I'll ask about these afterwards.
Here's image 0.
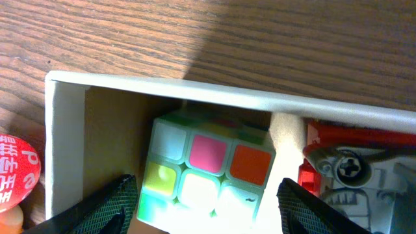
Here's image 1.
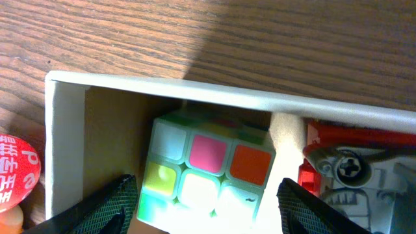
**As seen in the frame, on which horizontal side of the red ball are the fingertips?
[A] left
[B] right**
[B]

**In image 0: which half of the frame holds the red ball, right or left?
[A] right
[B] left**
[B]

